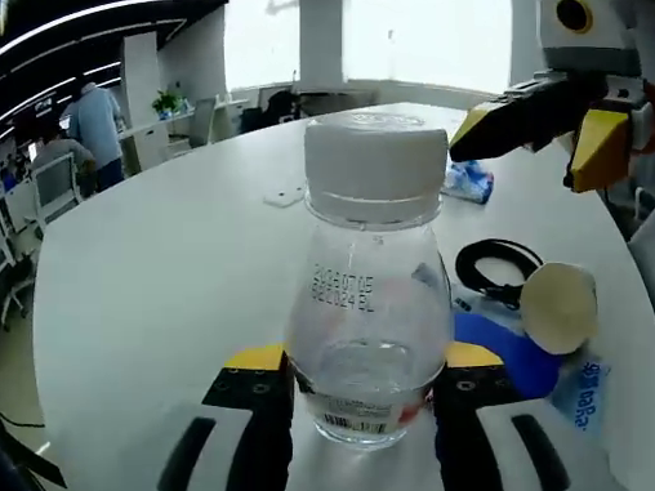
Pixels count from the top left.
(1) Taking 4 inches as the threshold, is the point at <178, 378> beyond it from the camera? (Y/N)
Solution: Y
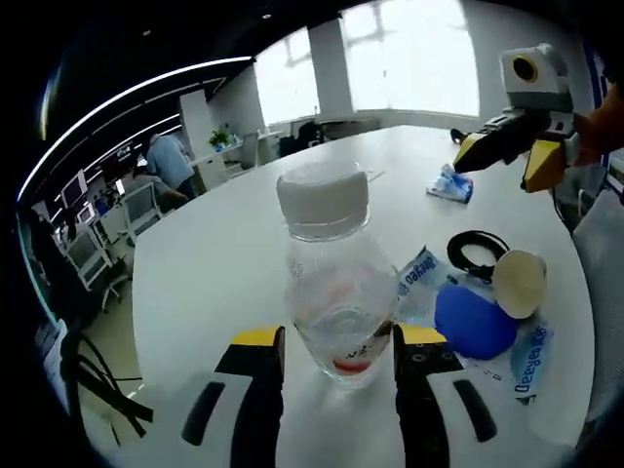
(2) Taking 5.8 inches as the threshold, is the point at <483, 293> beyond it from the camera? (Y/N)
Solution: Y
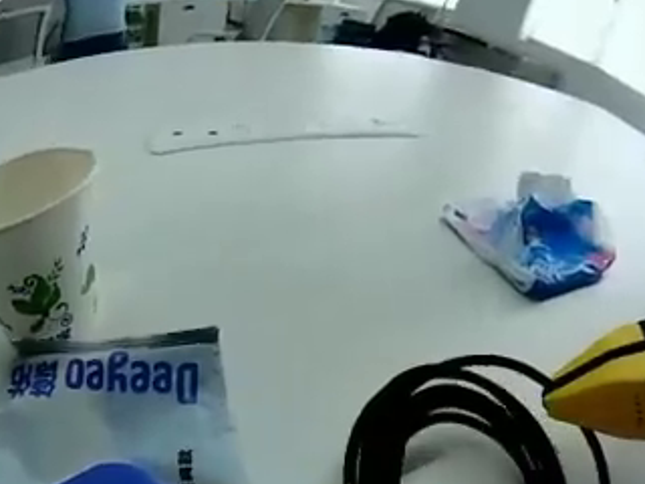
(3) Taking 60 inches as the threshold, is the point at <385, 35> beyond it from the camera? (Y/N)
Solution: Y
